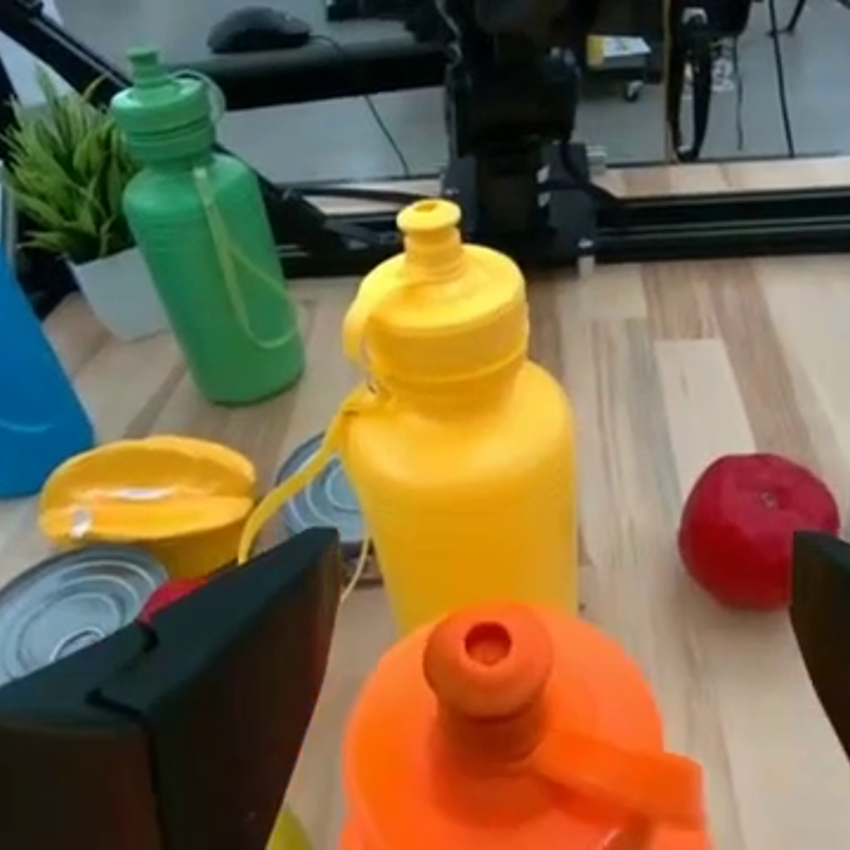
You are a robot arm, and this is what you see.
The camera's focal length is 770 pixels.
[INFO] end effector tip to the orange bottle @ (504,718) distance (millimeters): 24
